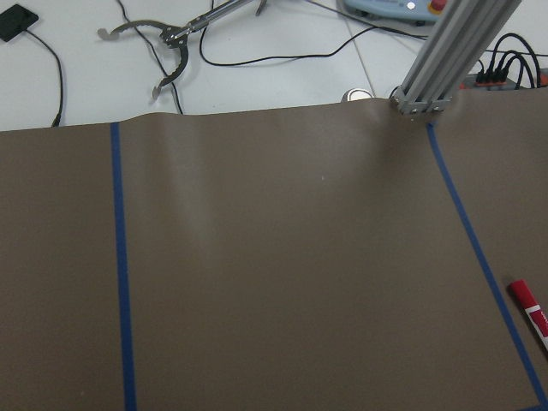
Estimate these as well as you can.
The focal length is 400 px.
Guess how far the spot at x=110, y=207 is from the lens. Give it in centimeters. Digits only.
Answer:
44.9
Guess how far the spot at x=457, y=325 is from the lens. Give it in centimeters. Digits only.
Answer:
42.3
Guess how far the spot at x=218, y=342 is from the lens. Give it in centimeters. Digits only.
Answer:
39.3
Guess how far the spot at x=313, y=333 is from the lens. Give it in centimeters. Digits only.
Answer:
40.5
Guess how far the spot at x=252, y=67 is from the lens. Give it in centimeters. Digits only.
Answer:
71.9
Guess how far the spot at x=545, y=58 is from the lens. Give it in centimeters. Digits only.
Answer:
80.3
